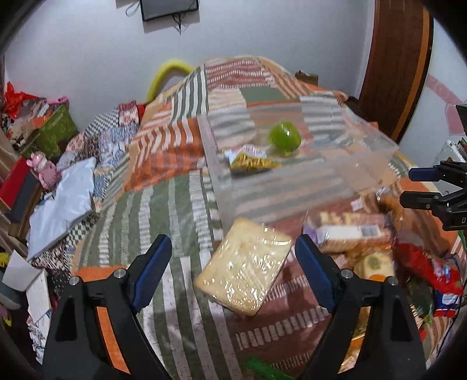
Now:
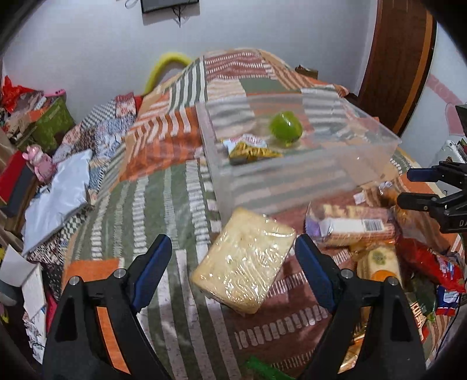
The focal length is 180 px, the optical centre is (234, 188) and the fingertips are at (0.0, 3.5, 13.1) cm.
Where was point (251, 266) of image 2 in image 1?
[250, 271]
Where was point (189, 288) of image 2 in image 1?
[193, 293]
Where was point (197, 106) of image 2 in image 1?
[198, 117]
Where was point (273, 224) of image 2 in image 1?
[271, 233]
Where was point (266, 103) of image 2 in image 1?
[265, 113]
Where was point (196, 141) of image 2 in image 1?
[198, 151]
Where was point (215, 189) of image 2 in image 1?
[217, 199]
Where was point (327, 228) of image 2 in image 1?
[324, 235]
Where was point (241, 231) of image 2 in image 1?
[241, 240]
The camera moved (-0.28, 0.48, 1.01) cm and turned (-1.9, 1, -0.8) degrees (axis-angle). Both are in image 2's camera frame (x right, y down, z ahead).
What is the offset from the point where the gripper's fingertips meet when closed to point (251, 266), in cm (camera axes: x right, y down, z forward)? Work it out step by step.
Same point in image 1: (250, 271)
Lens distortion: small
Corrected for the turn = (250, 271) rotated by (1.9, -1, 0.8) degrees = (246, 264)
Shift in x = 246 - 251 = -5 px, too small to triangulate
Depth by eye: about 12.0 cm
Right of the camera: about 1.2 cm
Down from the camera: about 5.5 cm
From the fingertips = (right, down, depth) - fingertips = (1.2, 5.5, 12.0) - (0.0, 3.5, 13.1) = (1.2, 2.0, -1.1) cm
Between the fingers? maybe
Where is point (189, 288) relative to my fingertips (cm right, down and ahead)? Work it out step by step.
Same point in image 1: (193, 293)
Lens distortion: too large to triangulate
Depth by eye: about 14.1 cm
Right of the camera: about -4.1 cm
Down from the camera: about 9.1 cm
From the fingertips = (right, down, depth) - fingertips = (-4.1, 9.1, 14.1) - (0.0, 3.5, 13.1) = (-4.1, 5.6, 1.0) cm
Between the fingers? no
